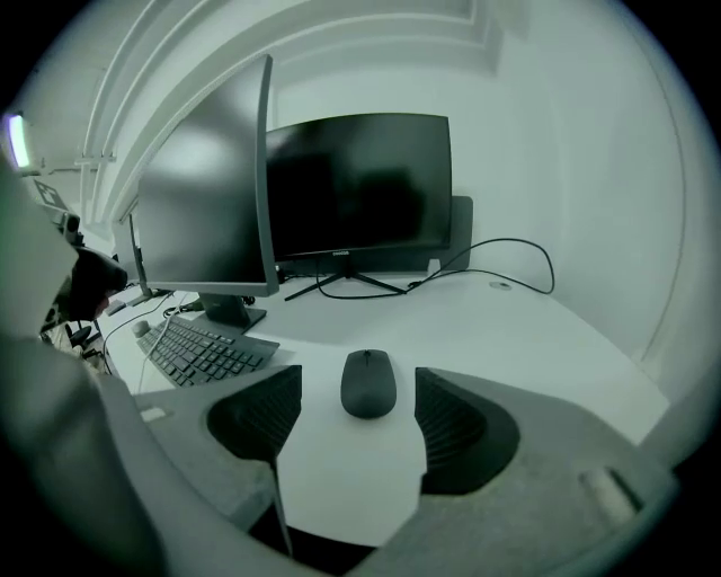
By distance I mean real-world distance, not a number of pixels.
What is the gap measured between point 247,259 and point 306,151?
0.374m

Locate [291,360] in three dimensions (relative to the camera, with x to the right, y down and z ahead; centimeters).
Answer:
(-11.3, 11.8, 25.9)

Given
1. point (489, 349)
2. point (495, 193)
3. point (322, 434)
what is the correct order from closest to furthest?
point (322, 434) → point (489, 349) → point (495, 193)

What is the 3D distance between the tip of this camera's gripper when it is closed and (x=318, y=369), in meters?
0.161

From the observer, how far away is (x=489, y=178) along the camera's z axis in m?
0.446

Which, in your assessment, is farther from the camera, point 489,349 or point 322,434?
point 489,349

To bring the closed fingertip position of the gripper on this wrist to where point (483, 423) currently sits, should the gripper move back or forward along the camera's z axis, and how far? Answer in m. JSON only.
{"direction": "back", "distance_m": 0.070}

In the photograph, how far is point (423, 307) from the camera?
1.257 ft

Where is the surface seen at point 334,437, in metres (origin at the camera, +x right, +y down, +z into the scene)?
(-0.027, 0.159, 0.147)

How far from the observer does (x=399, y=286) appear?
19.61 inches

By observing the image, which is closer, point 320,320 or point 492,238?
point 320,320

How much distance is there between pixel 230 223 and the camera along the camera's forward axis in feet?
0.557

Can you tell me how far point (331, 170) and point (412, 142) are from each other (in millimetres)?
221

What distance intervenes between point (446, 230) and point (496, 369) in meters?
0.373

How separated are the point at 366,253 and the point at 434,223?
20.6 cm

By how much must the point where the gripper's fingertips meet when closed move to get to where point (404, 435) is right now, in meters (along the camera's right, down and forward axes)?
(0.054, 0.101, 0.037)

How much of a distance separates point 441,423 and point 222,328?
1.480 feet

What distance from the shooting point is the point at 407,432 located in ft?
0.480

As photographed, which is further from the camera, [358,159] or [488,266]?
[488,266]

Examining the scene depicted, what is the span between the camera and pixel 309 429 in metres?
0.154

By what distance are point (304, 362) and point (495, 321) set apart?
0.373 metres

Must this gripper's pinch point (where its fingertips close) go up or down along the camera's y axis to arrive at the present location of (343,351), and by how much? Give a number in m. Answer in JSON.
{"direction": "down", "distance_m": 0.052}

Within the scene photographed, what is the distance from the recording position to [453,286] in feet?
1.532

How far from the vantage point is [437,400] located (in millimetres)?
64

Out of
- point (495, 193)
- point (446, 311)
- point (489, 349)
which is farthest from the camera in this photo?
point (495, 193)

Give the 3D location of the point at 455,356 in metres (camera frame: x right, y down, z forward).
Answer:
(0.149, 0.106, 0.235)

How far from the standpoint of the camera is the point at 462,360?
0.226 m
